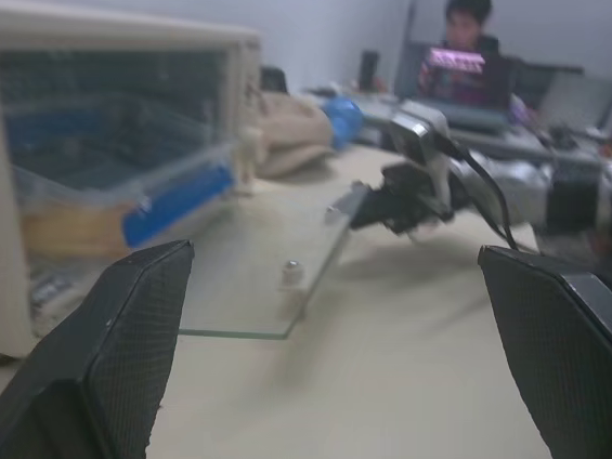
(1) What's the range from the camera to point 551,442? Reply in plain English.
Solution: Roughly 0.073 metres.
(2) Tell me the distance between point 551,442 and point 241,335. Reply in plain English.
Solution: Roughly 0.242 metres in a straight line.
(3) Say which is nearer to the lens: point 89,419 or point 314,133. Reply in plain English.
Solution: Point 89,419, I think.
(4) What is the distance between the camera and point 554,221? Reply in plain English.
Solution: 0.391 metres from the camera.
